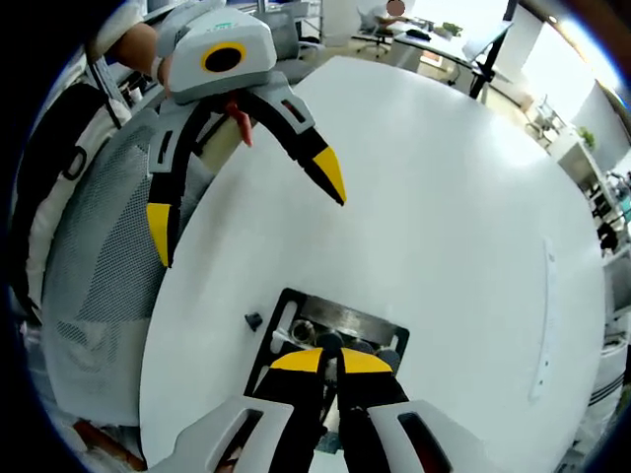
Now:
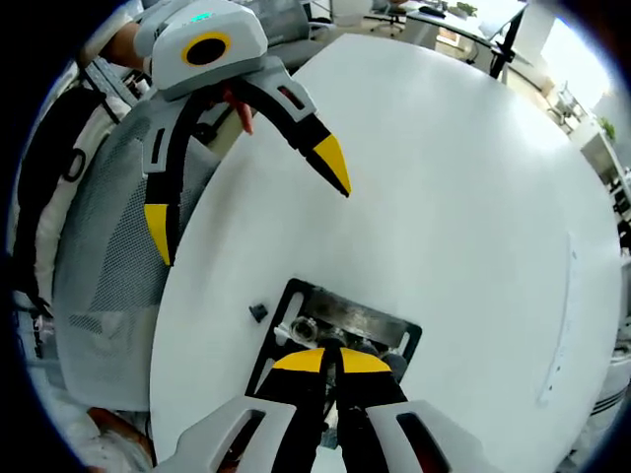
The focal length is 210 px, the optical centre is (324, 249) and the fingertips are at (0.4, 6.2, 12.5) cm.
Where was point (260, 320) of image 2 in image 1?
[255, 328]
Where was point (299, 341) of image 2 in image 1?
[296, 343]
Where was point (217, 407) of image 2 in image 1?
[214, 408]
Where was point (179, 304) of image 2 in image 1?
[174, 310]
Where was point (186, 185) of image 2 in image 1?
[187, 191]
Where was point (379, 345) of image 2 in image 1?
[372, 344]
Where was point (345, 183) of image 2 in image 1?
[341, 192]
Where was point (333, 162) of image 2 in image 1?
[331, 172]
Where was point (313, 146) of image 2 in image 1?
[312, 156]
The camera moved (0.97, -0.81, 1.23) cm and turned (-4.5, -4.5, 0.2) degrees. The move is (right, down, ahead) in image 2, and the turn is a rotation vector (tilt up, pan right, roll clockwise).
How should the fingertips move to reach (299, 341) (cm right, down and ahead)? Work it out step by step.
Same point in image 1: (296, 343)
Lens distortion: small
With the camera's turn undone = (296, 343) rotated by (4.5, 4.5, -0.2) degrees = (314, 323)
Disparity in y = 323 - 341 = -18 px
Pixels from centre = 323 - 249 = 74 px
Depth = (focal length · move down - pixels from centre · move ahead) / disparity = (210 · (-0.81) - 74 · 1.23) / (-18) = (-170.1 - 91.02) / (-18) = -261.12 / (-18) = 14.5 cm
Right of the camera ≈ -1.9 cm
Down from the camera ≈ 6.9 cm
From the fingertips = (right, down, depth) - fingertips = (-1.9, 6.9, 14.5) - (0.4, 6.2, 12.5) = (-2.3, 0.7, 2.0) cm
Between the fingers? no
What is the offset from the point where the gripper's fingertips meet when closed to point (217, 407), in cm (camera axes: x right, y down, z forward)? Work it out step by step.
Same point in image 1: (214, 408)
Lens distortion: too large to triangulate
Depth ≈ 17.6 cm
Right of the camera ≈ -13.1 cm
Down from the camera ≈ 19.3 cm
From the fingertips = (right, down, depth) - fingertips = (-13.1, 19.3, 17.6) - (0.4, 6.2, 12.5) = (-13.5, 13.1, 5.1) cm
Between the fingers? no
